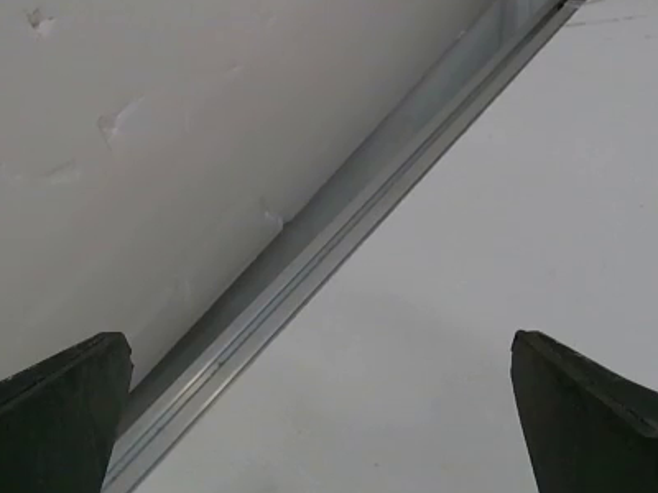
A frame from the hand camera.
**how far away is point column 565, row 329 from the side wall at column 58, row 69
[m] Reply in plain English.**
I'd say 0.264 metres.

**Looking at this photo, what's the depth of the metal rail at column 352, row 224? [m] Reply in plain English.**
The camera is 0.398 metres from the metal rail at column 352, row 224.

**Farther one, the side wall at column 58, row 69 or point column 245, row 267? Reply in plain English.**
Probably point column 245, row 267.

